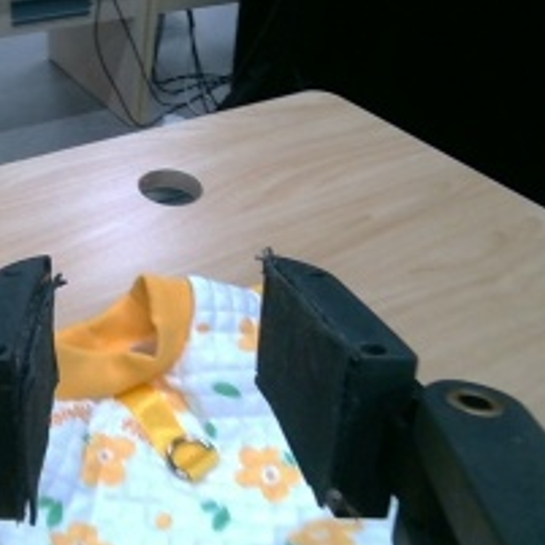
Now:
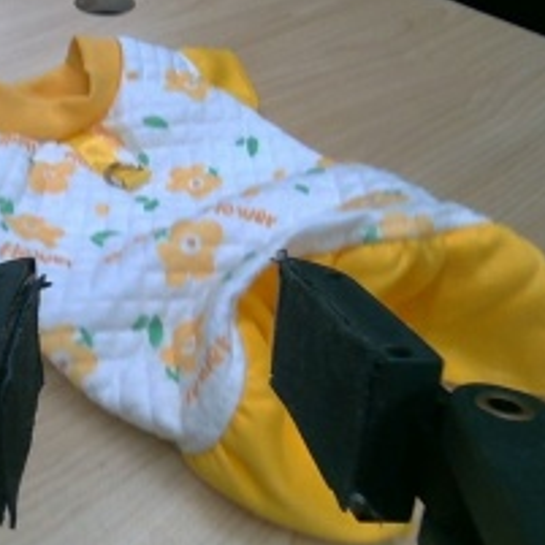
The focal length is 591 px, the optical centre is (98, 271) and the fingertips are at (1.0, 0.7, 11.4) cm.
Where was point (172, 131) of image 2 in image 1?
[244, 400]
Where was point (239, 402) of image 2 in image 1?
out of view
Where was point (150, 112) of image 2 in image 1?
[221, 376]
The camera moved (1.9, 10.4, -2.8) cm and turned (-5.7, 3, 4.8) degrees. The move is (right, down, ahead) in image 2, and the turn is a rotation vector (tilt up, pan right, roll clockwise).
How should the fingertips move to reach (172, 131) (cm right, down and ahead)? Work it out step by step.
In image 1: (244, 400)
Lens distortion: small
Corrected for the turn = (244, 400) rotated by (5.7, -3, -4.8) degrees = (217, 327)
Shift in y = 327 - 131 = 196 px
Pixels from centre = 327 - 271 = 56 px
Depth = (focal length · move down - pixels from centre · move ahead) / shift = (591 · 10.4 - 56 · (-2.8)) / 196 = (6146.4 - (-156.8)) / 196 = 6303.2 / 196 = 32.2 cm
Right of the camera = (x - centre x) · depth / focal length = (172 - 98) · 32.2 / 591 = 4.0 cm
Down from the camera = (y - centre y) · depth / focal length = (131 - 271) · 32.2 / 591 = -7.6 cm
From the fingertips = (right, down, depth) - fingertips = (4.0, -7.6, 32.2) - (1.0, 0.7, 11.4) = (3.0, -8.3, 20.8) cm
Between the fingers? no
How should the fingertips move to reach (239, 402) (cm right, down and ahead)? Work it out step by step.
In image 1: out of view, so can't triangulate
Depth ≈ 19.1 cm
Right of the camera = (x - centre x) · depth / focal length = (239 - 98) · 19.1 / 591 = 4.6 cm
Down from the camera = (y - centre y) · depth / focal length = (402 - 271) · 19.1 / 591 = 4.2 cm
From the fingertips = (right, down, depth) - fingertips = (4.6, 4.2, 19.1) - (1.0, 0.7, 11.4) = (3.6, 3.5, 7.7) cm
Between the fingers? no
